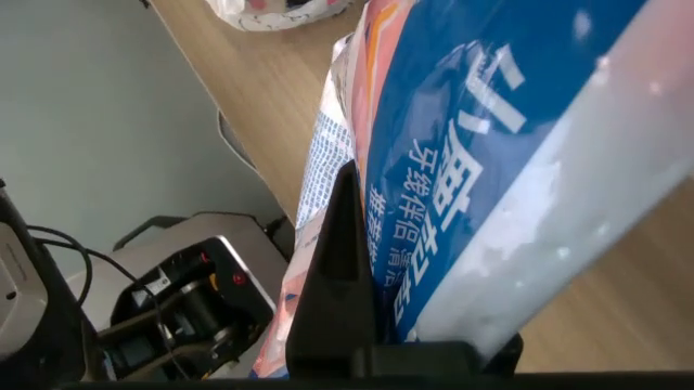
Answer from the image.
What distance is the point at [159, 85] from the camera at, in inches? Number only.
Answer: 52.7
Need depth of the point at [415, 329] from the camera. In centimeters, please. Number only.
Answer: 6.6
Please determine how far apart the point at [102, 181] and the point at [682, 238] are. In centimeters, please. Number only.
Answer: 149.1
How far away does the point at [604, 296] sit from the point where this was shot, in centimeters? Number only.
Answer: 41.7
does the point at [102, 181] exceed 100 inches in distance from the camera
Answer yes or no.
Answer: No
